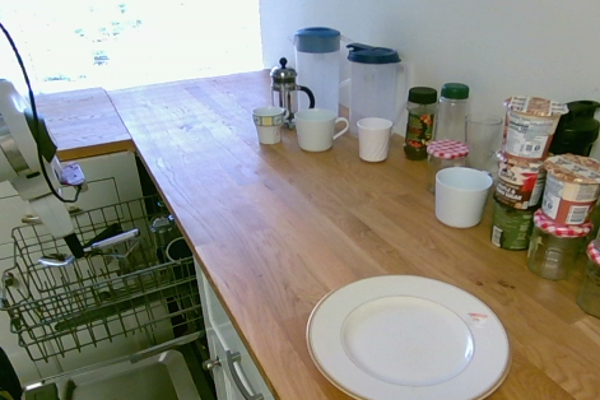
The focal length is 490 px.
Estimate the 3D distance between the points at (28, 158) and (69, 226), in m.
0.150
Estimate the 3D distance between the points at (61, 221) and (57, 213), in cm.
1.5
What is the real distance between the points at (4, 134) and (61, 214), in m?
0.166
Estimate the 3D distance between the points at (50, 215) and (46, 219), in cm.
0.9
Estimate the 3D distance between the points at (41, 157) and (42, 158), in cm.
0.3
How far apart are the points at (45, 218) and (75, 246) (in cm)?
14.8
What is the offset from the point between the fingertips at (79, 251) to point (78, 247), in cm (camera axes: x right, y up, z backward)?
0.5, 0.8, 1.6
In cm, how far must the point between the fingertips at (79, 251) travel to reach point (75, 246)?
2.3
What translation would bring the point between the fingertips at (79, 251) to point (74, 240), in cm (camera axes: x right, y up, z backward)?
0.6, 2.2, 3.1
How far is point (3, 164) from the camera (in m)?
0.728
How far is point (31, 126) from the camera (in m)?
0.736
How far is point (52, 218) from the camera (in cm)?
83.7
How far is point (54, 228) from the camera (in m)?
0.845
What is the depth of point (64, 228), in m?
0.854
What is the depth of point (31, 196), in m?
0.813
